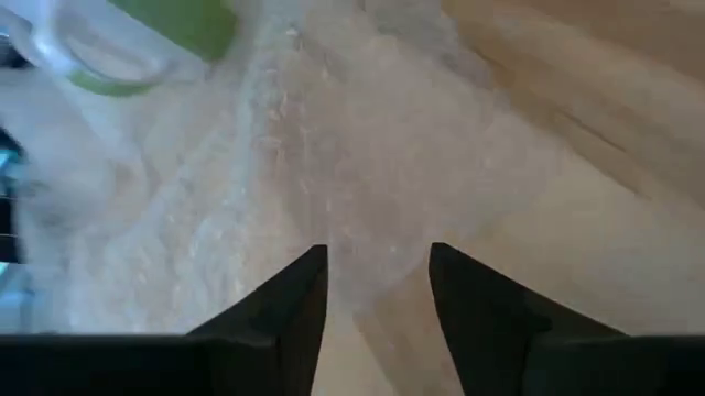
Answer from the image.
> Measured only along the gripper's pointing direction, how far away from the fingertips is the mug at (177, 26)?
146 millimeters forward.
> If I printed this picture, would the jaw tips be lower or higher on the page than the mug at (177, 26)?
In the picture, the jaw tips appear lower than the mug at (177, 26).
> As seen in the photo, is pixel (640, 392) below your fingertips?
Yes.
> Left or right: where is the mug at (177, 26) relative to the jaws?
From what I can see, left.
